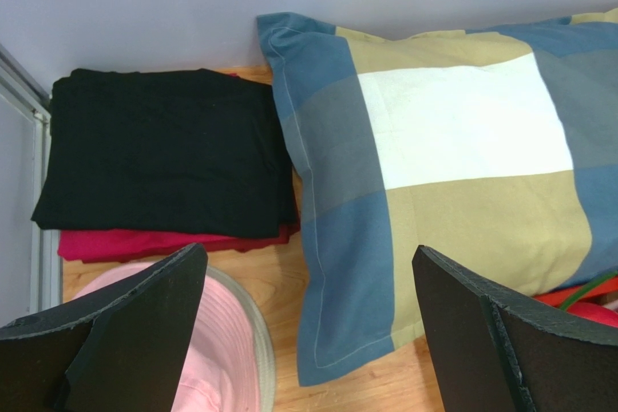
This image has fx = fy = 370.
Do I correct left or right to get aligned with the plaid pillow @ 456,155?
right
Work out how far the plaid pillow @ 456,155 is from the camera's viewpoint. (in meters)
0.361
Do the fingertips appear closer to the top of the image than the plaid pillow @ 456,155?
no
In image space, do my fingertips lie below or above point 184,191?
below
